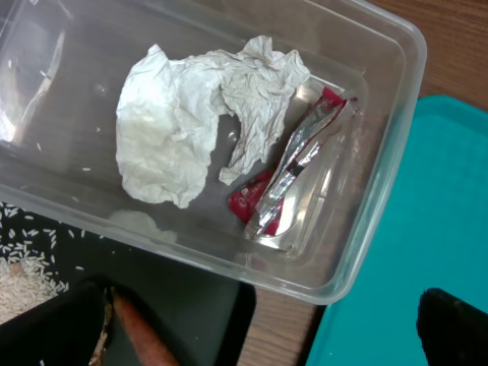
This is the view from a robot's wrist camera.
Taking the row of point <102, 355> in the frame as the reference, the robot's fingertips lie above it.
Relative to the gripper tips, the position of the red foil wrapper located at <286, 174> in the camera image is higher.
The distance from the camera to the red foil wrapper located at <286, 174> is 0.270 m.
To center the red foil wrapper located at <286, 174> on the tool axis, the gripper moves 0.020 m right and 0.039 m down.
